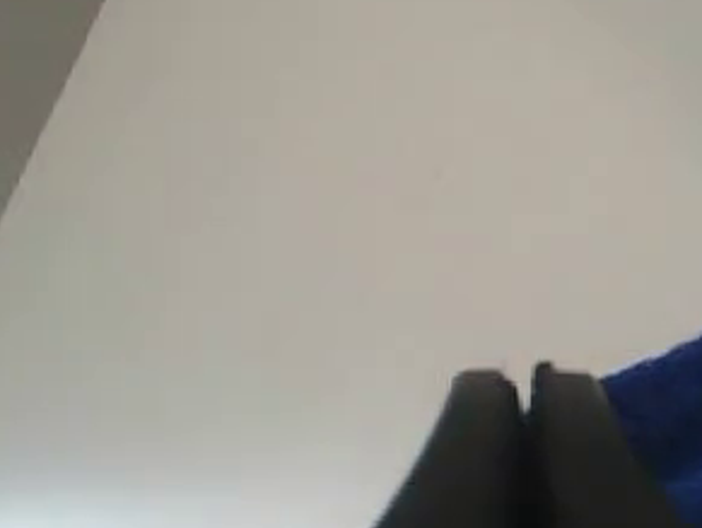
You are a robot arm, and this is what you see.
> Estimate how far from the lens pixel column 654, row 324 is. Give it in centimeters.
20.9 cm.
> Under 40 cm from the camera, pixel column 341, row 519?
Yep.
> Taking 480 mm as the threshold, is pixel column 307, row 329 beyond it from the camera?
Nope.
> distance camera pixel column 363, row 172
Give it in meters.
0.282 m.
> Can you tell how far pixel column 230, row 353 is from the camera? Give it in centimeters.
31.6 cm.
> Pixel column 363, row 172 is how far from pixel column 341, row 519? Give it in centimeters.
7.8 cm.
